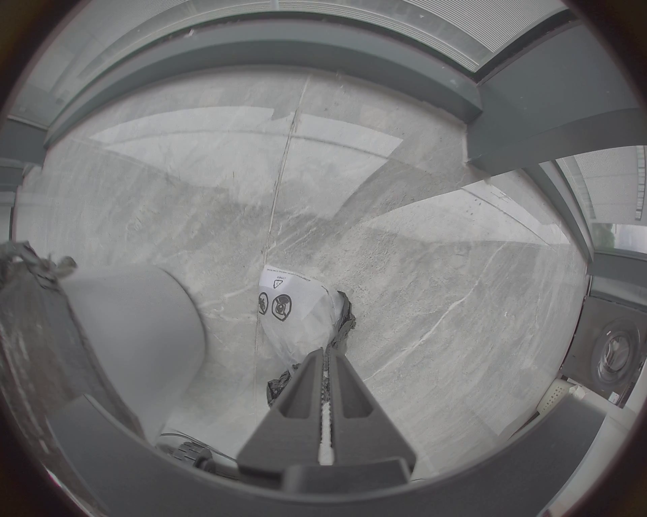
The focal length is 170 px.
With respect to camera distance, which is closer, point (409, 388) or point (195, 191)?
point (195, 191)

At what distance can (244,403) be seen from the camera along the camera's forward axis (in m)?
0.225

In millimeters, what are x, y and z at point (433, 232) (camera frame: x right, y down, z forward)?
(154, -38, 216)

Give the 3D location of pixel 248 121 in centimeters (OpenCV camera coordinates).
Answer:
(-9.1, -17.2, 17.3)

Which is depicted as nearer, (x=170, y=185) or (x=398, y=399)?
(x=170, y=185)

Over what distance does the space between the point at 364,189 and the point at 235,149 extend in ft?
0.542

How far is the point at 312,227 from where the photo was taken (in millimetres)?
201

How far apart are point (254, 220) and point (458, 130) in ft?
1.103

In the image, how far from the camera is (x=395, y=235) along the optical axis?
211 millimetres

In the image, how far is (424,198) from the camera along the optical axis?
0.682ft

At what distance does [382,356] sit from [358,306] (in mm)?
94

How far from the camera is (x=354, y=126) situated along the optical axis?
0.608ft

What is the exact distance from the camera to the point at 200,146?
17.1 centimetres

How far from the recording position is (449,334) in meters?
0.242

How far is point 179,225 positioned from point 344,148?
228 millimetres

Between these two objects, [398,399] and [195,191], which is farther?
[398,399]

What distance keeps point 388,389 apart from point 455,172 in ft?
1.187

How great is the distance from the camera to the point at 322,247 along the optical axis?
0.205m

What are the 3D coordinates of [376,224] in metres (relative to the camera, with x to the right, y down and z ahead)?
(0.067, -0.043, 0.207)

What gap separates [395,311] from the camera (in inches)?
8.87

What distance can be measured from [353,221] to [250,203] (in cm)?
12.3
